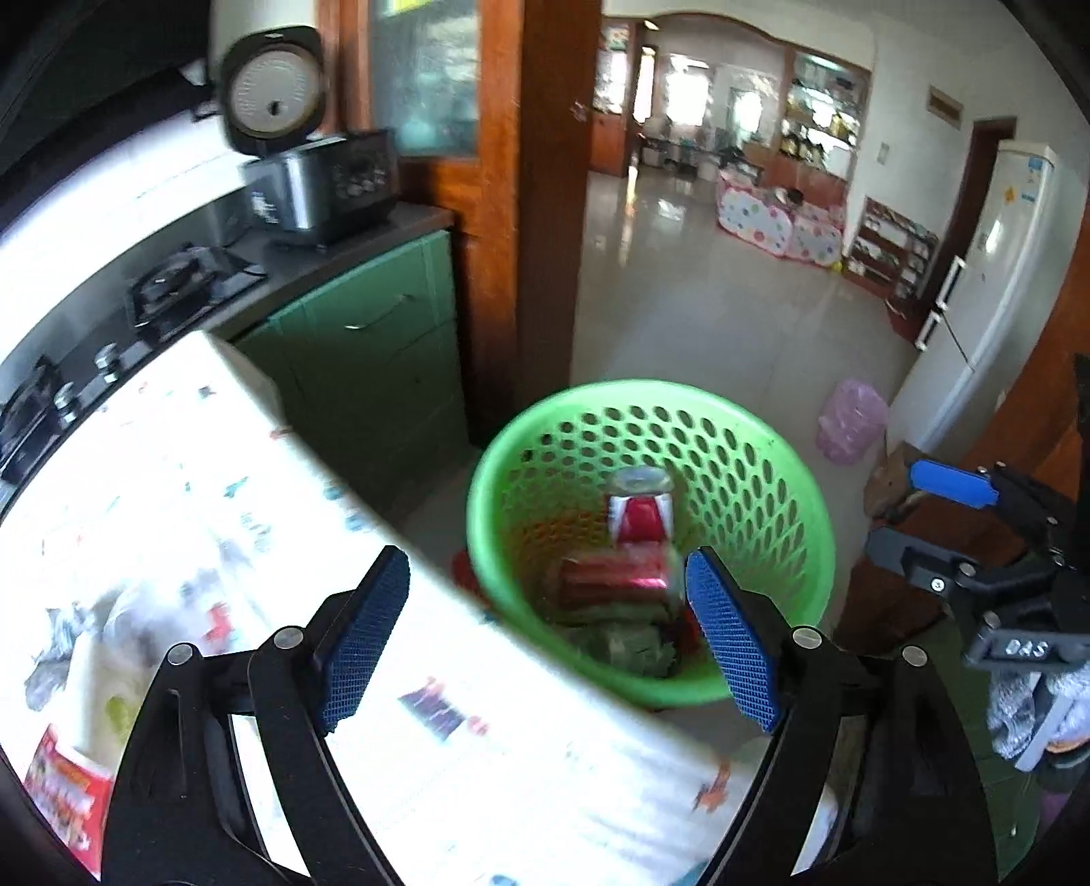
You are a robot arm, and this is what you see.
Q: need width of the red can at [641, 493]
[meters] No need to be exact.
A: approx. 0.06 meters
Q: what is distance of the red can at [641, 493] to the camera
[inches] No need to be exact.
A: approx. 15 inches
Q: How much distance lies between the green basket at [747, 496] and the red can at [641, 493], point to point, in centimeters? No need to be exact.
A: approx. 11 centimeters
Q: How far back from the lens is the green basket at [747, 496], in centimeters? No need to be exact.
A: approx. 37 centimeters
